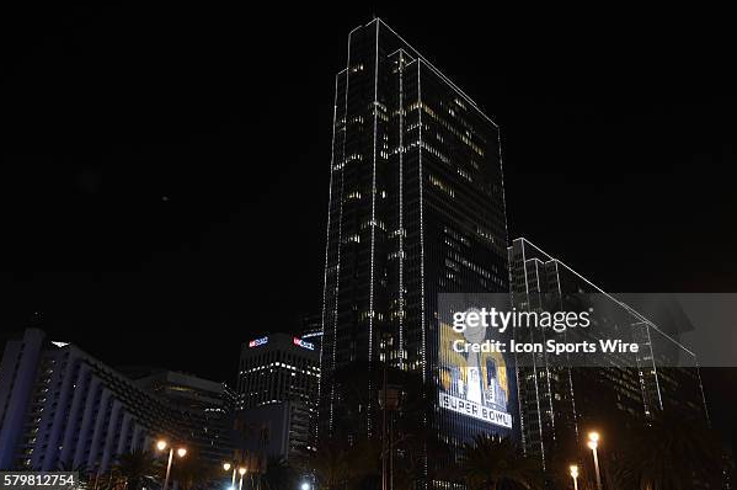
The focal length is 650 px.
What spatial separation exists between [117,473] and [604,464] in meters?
55.1

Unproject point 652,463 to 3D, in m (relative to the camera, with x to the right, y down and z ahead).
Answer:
(21.35, 16.41, 48.86)

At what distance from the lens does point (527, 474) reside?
61830 millimetres

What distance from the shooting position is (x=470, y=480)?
61407 millimetres

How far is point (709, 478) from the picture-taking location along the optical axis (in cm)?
4863

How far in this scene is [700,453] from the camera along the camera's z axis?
159ft

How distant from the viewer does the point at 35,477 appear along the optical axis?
45.0m

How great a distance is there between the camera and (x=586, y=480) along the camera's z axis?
7073 cm

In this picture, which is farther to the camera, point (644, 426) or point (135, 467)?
point (135, 467)

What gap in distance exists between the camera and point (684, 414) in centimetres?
4989

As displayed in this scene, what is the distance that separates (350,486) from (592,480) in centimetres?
2829

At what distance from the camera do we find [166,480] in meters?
47.2

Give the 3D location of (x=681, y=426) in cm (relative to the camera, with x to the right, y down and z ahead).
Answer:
(2321, 1348, 4830)

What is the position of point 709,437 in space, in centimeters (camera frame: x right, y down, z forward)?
(2518, 1423, 4804)

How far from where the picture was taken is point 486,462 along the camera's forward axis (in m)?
60.1

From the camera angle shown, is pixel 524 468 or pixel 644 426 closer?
pixel 644 426

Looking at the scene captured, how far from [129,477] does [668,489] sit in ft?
193

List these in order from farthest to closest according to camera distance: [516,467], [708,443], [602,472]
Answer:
[602,472]
[516,467]
[708,443]

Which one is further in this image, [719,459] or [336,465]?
[336,465]

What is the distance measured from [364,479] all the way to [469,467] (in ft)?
41.3

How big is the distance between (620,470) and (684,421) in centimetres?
808

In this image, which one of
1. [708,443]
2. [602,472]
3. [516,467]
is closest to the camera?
[708,443]

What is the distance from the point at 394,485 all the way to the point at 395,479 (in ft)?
4.76
